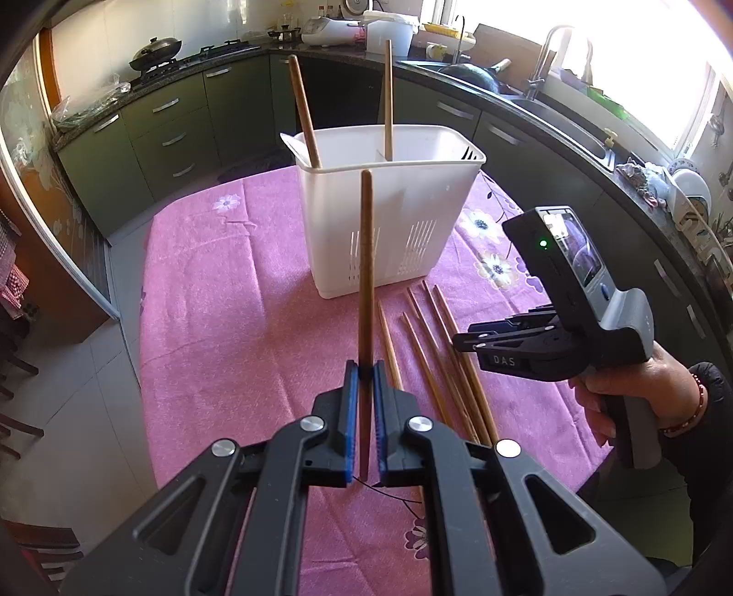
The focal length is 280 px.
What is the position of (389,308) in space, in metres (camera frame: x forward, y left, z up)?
(0.294, -0.027, -0.008)

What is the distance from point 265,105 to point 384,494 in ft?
6.16

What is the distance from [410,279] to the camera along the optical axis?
0.31m

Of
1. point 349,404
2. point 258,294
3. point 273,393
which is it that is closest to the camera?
point 349,404

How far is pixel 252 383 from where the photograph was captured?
23.9 cm

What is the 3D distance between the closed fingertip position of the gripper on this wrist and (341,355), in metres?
0.14

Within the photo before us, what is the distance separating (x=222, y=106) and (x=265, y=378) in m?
1.64

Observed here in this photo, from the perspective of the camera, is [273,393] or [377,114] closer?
[273,393]

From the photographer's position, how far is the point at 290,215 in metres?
0.36

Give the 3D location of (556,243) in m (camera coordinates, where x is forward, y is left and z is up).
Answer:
(0.129, -0.109, 0.032)

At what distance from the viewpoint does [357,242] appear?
227mm

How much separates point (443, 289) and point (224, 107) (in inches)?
64.19

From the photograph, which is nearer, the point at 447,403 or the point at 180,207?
the point at 447,403

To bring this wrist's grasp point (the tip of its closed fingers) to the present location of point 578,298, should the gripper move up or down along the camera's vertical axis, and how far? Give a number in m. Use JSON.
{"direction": "up", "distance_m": 0.036}

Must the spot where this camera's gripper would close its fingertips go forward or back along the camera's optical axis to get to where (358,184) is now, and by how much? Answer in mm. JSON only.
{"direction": "forward", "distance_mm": 43}

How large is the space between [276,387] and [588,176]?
79.8cm

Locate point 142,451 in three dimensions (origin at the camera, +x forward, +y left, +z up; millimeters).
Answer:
(709, 844, -575)

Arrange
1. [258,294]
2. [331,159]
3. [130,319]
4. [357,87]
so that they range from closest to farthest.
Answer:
[331,159]
[258,294]
[357,87]
[130,319]

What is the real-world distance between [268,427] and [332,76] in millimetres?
1286

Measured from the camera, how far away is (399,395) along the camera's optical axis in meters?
0.10

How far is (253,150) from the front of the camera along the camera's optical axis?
155.3 centimetres

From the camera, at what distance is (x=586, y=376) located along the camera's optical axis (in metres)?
0.14

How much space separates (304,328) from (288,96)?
1.53 meters

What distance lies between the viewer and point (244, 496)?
6.1cm

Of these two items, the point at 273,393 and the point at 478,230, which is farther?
the point at 478,230

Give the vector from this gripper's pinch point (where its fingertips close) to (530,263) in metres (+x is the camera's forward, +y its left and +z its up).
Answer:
(0.018, -0.101, 0.057)

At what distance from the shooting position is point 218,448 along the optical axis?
64 mm
